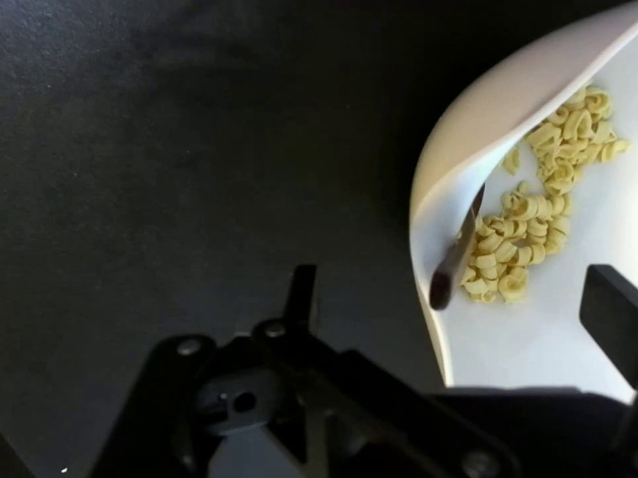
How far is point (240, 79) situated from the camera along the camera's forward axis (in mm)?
271

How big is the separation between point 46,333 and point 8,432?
0.241ft

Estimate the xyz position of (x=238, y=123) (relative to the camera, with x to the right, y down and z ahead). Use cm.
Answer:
(-4.5, -6.5, 28.0)

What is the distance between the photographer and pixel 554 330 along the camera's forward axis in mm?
348

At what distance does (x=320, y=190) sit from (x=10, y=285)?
0.179 m

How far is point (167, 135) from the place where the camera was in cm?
27.1

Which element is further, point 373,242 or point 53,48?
point 373,242

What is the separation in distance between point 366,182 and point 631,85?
175 mm

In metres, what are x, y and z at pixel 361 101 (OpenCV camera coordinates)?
(0.026, -0.084, 0.297)

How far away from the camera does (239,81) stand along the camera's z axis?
271 millimetres

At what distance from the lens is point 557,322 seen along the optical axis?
0.350 metres

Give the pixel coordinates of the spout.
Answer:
(456, 261)

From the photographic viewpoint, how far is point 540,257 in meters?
0.343

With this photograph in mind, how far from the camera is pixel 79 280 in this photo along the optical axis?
28.9cm

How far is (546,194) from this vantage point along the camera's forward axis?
1.080 ft

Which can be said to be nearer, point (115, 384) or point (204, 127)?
point (204, 127)

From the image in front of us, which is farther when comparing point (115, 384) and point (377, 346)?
point (377, 346)

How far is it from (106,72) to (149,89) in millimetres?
20
